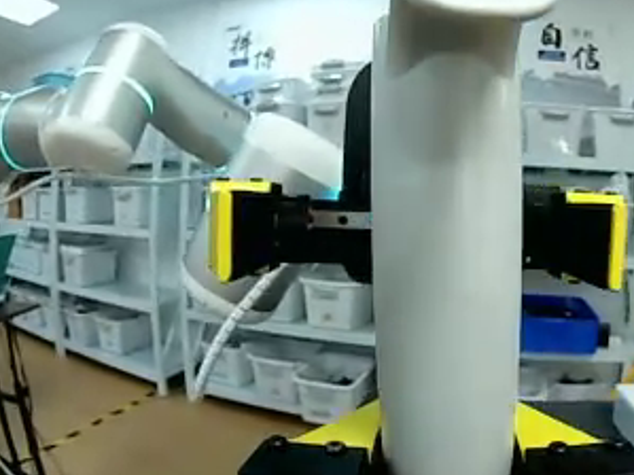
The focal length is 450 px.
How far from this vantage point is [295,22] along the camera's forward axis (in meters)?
2.711

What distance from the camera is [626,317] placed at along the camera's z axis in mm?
1899

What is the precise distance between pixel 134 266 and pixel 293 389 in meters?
1.755

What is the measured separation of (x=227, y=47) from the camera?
9.551 ft

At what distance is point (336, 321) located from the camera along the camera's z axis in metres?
2.072

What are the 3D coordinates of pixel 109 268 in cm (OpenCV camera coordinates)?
(-156.4, 21.3, 306.2)

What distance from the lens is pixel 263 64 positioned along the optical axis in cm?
279.0

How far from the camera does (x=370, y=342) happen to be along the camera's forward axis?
2.007 meters

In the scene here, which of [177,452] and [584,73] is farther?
[584,73]

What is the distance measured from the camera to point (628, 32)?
6.276ft

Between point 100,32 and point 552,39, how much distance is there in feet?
12.409

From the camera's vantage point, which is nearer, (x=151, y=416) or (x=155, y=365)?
(x=151, y=416)

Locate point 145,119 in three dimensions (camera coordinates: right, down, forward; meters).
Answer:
(-0.234, -0.148, 0.547)

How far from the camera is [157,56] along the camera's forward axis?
533mm

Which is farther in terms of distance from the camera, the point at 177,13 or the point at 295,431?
the point at 177,13

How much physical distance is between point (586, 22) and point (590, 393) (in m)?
2.073

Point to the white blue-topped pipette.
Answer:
(446, 278)

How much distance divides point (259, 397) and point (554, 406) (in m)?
1.824
